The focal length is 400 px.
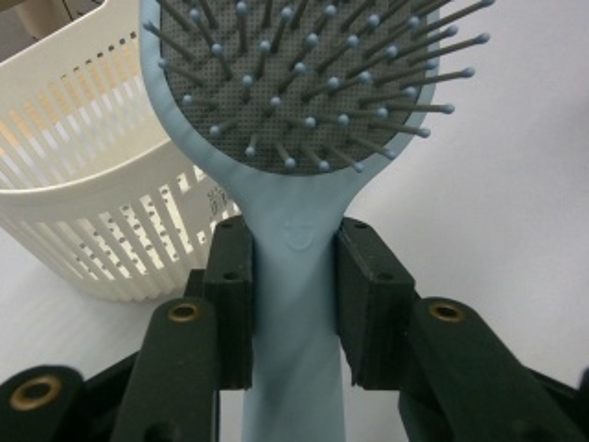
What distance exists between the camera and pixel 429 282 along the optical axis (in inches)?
8.77

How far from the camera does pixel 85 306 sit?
0.215 metres

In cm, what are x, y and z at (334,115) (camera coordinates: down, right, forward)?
(-2.2, 0.8, 8.4)

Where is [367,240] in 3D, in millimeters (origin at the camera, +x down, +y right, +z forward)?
(4, 16, 91)

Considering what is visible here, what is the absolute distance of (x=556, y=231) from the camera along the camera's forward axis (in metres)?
0.241

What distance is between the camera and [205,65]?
0.079 m

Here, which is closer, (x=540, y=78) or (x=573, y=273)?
(x=573, y=273)

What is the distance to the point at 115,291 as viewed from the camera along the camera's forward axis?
19.7 centimetres

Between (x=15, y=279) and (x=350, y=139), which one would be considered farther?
(x=15, y=279)

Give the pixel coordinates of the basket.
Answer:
(61, 185)

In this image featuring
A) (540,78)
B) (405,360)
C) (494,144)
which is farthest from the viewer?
(540,78)

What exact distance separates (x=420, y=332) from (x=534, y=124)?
0.931ft

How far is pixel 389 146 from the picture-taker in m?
0.089

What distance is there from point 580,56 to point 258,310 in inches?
14.74

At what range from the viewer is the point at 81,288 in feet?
0.655

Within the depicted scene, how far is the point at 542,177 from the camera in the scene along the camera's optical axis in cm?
26.5

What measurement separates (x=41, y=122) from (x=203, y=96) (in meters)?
0.168

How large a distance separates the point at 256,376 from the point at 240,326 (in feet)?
0.074
